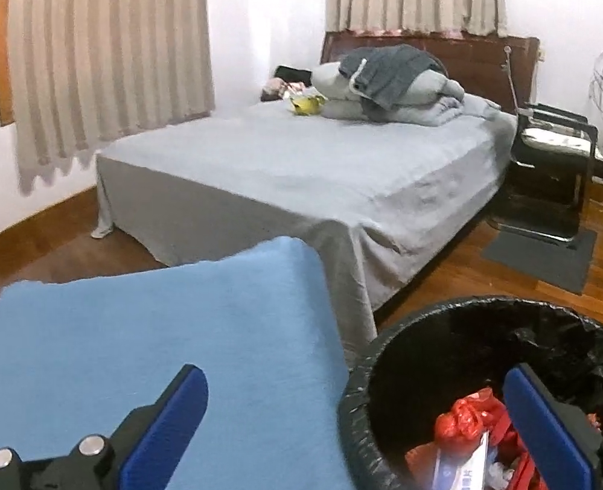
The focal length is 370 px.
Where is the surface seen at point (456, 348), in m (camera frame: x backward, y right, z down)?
(-0.412, 0.187, 0.126)

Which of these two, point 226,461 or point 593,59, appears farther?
point 593,59

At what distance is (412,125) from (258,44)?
2.061 meters

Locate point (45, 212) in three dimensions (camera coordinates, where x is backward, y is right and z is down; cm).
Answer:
(-205.3, -173.4, -24.2)

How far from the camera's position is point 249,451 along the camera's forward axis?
11.28 inches

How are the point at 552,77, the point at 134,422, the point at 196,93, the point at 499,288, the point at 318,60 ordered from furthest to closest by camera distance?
the point at 318,60 > the point at 196,93 > the point at 552,77 > the point at 499,288 > the point at 134,422

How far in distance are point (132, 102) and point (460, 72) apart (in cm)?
232.5

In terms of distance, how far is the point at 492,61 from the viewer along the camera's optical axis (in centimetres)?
208.4

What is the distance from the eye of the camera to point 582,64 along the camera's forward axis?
5.580ft

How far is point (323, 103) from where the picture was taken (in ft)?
6.992

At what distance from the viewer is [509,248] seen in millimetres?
1497

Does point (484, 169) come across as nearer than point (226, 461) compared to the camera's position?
No

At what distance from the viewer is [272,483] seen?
257 mm

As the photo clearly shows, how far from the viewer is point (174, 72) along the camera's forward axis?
245.7cm

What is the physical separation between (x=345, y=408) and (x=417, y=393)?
5.17 inches

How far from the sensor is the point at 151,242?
5.472 feet

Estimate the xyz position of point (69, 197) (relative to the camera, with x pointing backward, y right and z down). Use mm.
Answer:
(-2179, -1612, -343)

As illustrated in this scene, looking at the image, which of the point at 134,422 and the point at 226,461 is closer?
the point at 134,422

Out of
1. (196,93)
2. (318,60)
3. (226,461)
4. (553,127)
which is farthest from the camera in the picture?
(318,60)

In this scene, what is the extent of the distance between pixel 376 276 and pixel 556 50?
219.2 cm

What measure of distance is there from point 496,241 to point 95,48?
8.734 ft

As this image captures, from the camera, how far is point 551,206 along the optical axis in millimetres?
1820

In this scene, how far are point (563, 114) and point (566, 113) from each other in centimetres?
8.7
